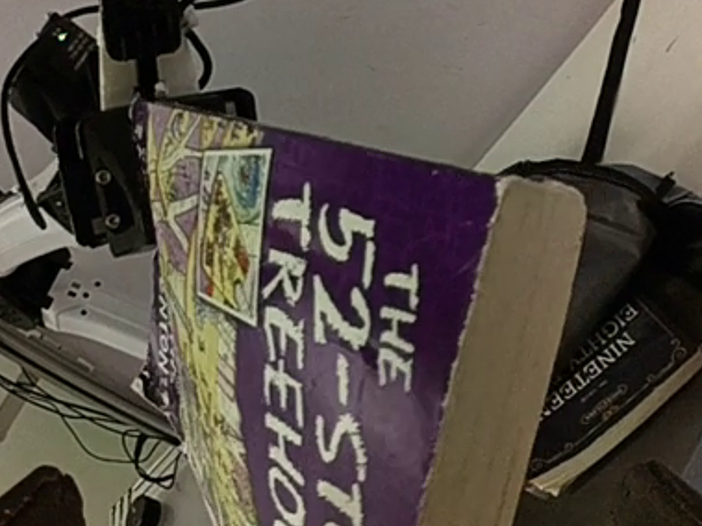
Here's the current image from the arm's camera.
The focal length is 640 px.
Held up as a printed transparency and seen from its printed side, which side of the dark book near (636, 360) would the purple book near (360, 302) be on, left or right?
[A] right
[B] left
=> B
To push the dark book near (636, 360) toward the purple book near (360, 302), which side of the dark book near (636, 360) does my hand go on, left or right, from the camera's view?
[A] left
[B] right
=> B
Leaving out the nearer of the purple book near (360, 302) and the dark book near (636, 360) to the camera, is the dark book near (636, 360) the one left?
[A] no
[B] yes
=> B
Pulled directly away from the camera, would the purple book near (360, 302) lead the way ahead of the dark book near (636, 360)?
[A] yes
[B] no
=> B
